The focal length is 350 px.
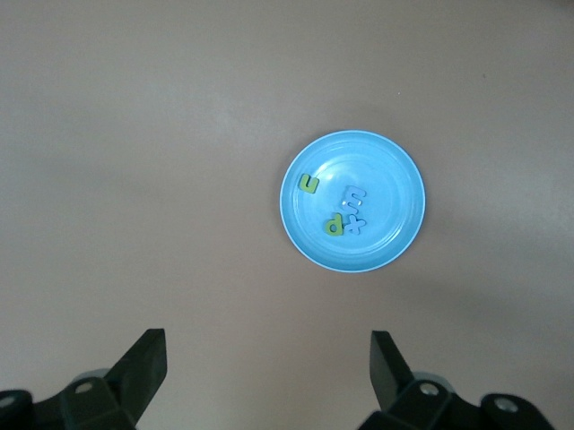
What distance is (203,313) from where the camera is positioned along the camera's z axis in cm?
57.1

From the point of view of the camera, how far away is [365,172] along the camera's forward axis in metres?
0.495

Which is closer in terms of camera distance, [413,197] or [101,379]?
[101,379]

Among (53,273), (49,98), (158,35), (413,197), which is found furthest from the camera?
(53,273)

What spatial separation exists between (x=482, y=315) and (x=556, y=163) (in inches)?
9.17

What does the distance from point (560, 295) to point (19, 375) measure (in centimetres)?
92.1

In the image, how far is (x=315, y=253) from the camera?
508mm

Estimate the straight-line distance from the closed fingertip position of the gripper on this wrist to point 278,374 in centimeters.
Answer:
44.6

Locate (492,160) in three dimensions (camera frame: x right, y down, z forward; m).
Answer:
(0.278, -0.080, 0.473)

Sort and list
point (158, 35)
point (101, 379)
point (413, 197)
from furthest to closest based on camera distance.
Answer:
1. point (158, 35)
2. point (413, 197)
3. point (101, 379)

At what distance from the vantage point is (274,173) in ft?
1.706

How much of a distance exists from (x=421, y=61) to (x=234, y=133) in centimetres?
28.0

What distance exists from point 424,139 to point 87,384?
18.90 inches

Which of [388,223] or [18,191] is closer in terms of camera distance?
[388,223]

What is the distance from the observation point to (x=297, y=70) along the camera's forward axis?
493 millimetres

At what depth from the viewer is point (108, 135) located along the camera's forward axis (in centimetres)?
55.0

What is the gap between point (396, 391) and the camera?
0.114m

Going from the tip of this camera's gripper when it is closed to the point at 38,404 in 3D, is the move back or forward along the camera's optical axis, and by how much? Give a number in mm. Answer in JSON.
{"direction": "back", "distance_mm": 60}

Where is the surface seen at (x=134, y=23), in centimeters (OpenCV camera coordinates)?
(-23.3, -29.3, 51.7)

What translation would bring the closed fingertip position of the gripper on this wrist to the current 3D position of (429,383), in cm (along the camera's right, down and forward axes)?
(5.3, -1.1, -5.8)

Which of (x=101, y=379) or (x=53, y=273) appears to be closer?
(x=101, y=379)

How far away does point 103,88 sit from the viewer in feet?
1.769

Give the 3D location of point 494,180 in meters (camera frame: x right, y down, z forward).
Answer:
(0.282, -0.053, 0.476)

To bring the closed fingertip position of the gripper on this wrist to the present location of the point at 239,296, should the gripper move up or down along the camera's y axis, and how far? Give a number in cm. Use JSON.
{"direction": "down", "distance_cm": 6.3}

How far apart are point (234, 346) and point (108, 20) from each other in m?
0.547

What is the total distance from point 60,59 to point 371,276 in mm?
590

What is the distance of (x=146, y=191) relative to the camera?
0.554 metres
